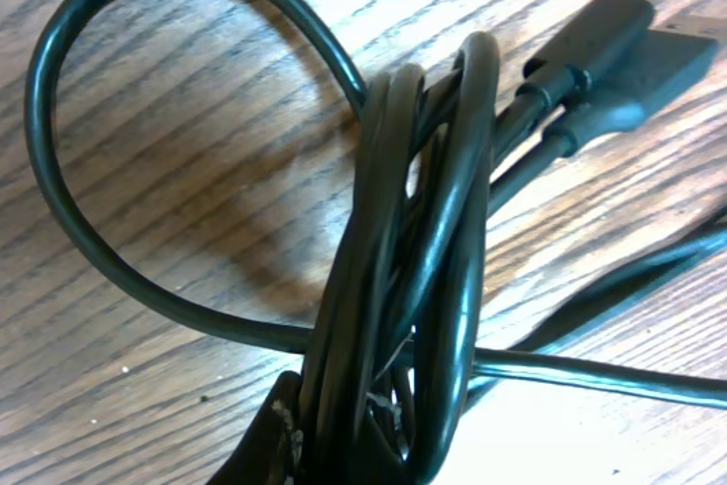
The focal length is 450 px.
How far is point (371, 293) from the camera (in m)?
0.065
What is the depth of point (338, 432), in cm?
6.7
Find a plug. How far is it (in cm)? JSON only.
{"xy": [664, 66], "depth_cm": 7.2}
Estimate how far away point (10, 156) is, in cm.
10.1
